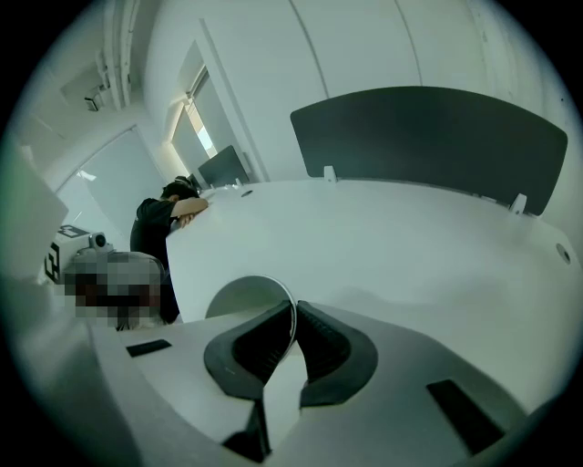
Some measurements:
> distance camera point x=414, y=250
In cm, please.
Estimated at 19.2 centimeters.
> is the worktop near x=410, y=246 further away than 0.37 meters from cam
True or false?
false
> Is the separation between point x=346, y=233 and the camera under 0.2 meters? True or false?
false
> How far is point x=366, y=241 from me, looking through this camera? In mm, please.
It's 243 millimeters away.
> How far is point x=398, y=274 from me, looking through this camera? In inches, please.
Point x=398, y=274 sits about 7.0 inches away.
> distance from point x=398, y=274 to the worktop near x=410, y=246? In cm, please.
It comes to 6.3 centimeters.
